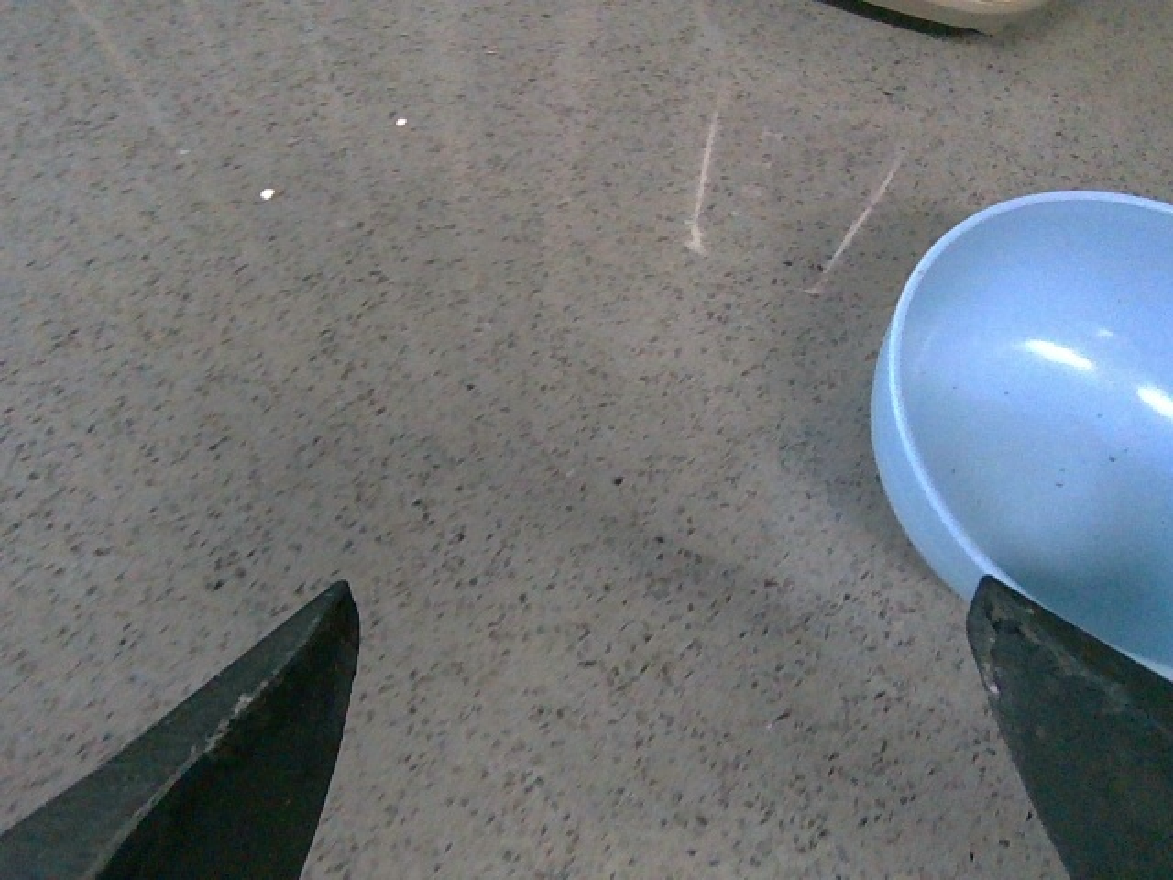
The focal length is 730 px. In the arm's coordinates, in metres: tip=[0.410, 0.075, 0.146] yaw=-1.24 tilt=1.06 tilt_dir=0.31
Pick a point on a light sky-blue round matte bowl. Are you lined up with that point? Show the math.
Light sky-blue round matte bowl: at (1023, 389)
Where the gripper would land if lowered vertically: (595, 737)
Offset right in the image ≈ 0.141 m
Offset up in the image ≈ 0.109 m
Image right, in the arm's axes = (cos(yaw), sin(yaw)) = (cos(-1.24), sin(-1.24)) = (0.325, -0.946)
Image up, in the arm's axes = (-sin(yaw), cos(yaw)) = (0.946, 0.325)
Move = offset right × image right + offset up × image up = 0.141 × (0.325, -0.946) + 0.109 × (0.946, 0.325) = (0.149, -0.098) m
New position = tip + move = (0.410, 0.075) + (0.149, -0.098) = (0.559, -0.023) m
Distance to move = √(0.149² + (-0.098)²) = 0.178 m
Lined up (within 0.02 m)? 0.178 ≥ 0.02, so no
